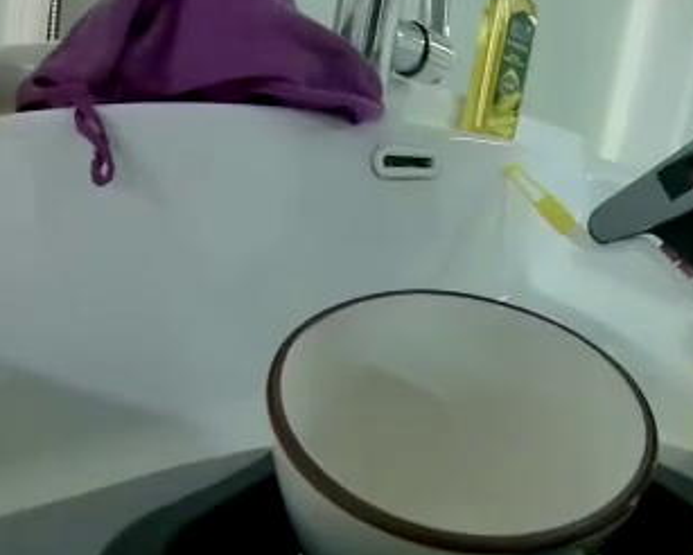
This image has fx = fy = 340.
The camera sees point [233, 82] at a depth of 14.1 centimeters.
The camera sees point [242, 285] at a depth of 16.0 centimeters.
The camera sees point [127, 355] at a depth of 13.6 centimeters.
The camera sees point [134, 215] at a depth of 12.8 centimeters.
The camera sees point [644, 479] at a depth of 5.6 centimeters.
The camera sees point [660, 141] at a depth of 86.5 centimeters.
